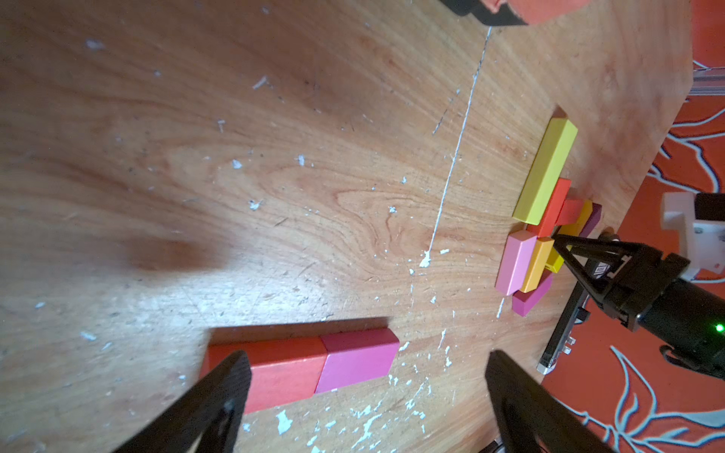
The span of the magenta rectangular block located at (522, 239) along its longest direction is 7 cm.
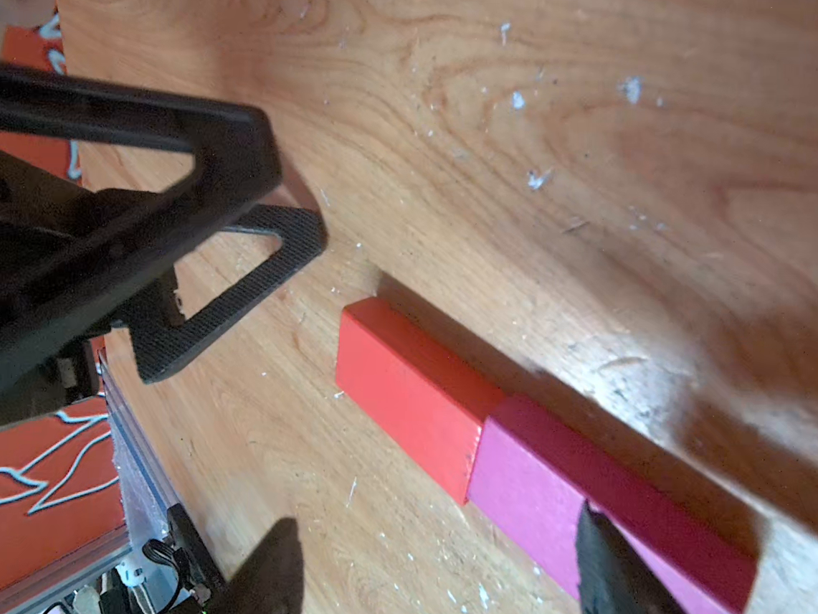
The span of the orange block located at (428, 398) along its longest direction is 6 cm.
